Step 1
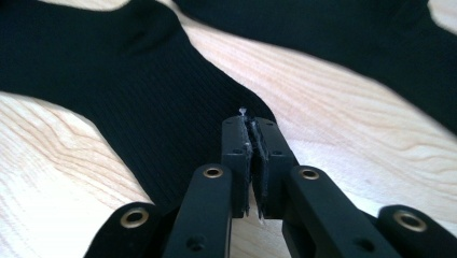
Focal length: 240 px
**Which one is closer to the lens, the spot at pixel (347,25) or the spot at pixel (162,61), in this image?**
the spot at pixel (162,61)

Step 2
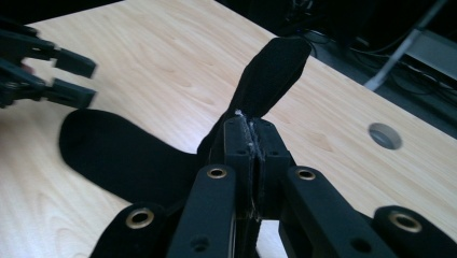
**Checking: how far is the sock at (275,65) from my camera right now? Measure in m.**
approximately 0.129 meters

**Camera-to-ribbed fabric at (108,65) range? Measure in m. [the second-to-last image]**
approximately 0.141 meters

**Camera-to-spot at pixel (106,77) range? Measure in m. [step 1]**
approximately 0.134 meters

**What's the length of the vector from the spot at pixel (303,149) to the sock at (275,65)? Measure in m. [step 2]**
approximately 0.203 meters

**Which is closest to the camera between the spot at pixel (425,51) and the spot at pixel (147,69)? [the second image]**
the spot at pixel (147,69)

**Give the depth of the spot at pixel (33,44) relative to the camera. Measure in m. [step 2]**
approximately 0.240 meters

